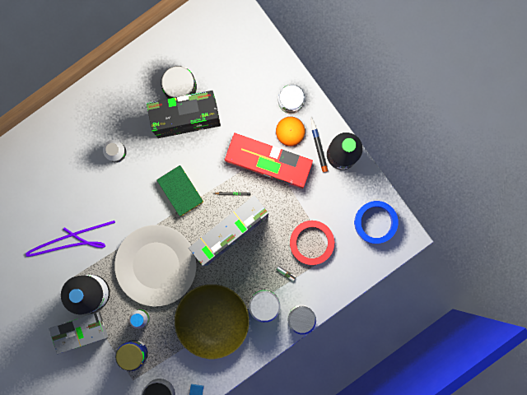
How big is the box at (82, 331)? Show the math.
True size ≈ 12.6 cm
Endpoints: (53, 341), (104, 324)
Size in pixels = √((104 - 53)² + (341 - 324)²) = 54 px
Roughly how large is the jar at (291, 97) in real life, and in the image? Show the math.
True size ≈ 6.9 cm
Endpoints: (291, 85), (291, 113)
Size in pixels = 113 - 85 = 28 px
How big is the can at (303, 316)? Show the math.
True size ≈ 6.5 cm
Endpoints: (291, 329), (311, 309)
Size in pixels = √((311 - 291)² + (329 - 309)²) = 28 px
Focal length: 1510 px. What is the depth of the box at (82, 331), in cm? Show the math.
Depth = focal length · true size / size in pixels = 1510 · 12.6 / 54 = 352.3 cm
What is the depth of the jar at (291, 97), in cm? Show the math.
Depth = focal length · true size / size in pixels = 1510 · 6.9 / 28 = 372.1 cm
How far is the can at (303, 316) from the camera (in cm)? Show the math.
Depth = focal length · true size / size in pixels = 1510 · 6.5 / 28 = 350.5 cm
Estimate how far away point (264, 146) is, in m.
3.579
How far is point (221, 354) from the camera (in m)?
3.595
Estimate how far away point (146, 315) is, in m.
3.562
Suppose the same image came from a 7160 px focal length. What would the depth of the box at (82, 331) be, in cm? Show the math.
Depth = focal length · true size / size in pixels = 7160 · 12.6 / 54 = 1670.7 cm
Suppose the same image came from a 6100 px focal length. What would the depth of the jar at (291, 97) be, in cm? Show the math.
Depth = focal length · true size / size in pixels = 6100 · 6.9 / 28 = 1503.2 cm
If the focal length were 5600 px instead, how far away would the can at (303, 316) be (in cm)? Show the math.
Depth = focal length · true size / size in pixels = 5600 · 6.5 / 28 = 1300.0 cm
